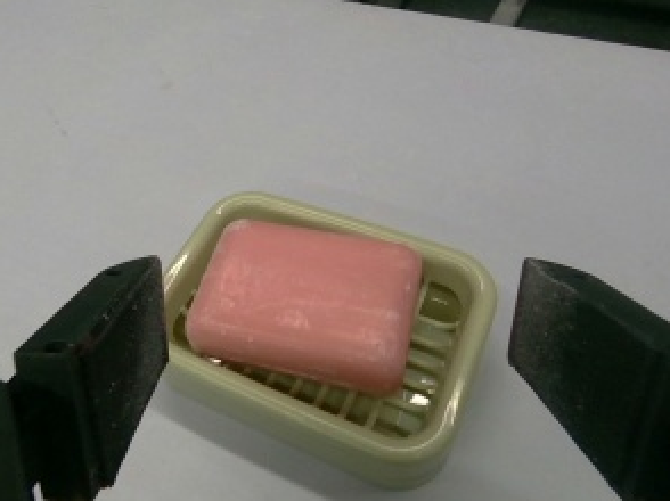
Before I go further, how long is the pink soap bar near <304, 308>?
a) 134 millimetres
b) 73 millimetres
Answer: b)
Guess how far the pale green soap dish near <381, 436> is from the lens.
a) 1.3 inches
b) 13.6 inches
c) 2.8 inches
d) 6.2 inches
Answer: d)
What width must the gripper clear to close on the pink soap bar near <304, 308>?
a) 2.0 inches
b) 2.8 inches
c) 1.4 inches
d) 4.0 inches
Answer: a)
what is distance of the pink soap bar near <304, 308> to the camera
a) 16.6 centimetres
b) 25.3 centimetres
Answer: a)
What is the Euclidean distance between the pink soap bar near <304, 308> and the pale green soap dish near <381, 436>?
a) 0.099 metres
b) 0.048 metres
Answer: b)
